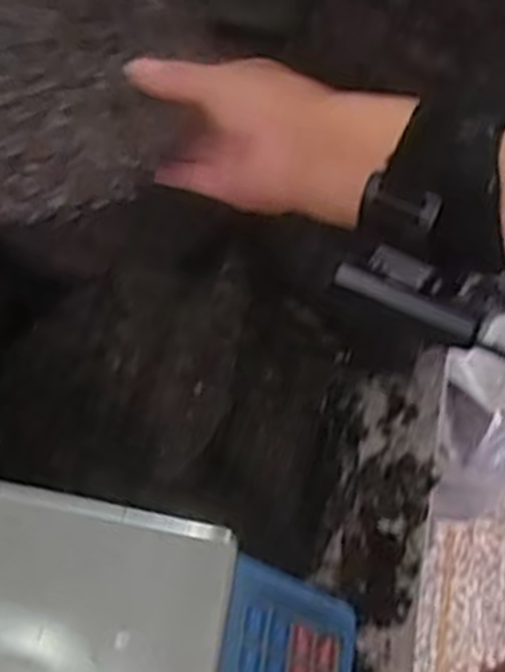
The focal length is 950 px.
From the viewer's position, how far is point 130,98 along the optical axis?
1.687 ft

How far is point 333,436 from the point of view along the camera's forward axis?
23.10 inches

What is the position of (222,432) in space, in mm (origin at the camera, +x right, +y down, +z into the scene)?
(-18, 55, 546)

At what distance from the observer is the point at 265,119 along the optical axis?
1.494 feet

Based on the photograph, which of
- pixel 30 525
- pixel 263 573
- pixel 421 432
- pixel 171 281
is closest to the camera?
pixel 30 525

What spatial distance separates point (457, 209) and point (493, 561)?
1.017 metres

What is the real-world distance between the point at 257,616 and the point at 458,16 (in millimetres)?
299

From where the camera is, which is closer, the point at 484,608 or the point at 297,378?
the point at 297,378

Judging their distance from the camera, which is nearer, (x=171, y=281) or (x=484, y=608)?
(x=171, y=281)

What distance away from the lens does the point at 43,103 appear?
0.516 meters

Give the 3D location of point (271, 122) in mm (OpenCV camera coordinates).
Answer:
(9, -102, 451)

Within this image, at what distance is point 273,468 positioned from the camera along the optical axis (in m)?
0.553

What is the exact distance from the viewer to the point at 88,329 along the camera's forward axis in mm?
586

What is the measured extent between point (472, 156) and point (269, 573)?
0.209 meters

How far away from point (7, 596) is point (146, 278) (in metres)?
0.244

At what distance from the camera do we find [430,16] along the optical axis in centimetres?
47.4

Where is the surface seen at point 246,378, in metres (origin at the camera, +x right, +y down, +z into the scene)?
(-0.004, 0.025, 0.564)

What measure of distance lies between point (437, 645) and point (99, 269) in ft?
2.824

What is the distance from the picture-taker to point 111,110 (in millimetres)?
515

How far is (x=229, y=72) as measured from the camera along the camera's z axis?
470mm

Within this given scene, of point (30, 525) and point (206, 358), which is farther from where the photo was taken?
point (206, 358)

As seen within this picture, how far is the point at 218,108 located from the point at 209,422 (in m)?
0.178

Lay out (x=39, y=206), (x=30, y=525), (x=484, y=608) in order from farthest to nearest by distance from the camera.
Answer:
(x=484, y=608) → (x=39, y=206) → (x=30, y=525)
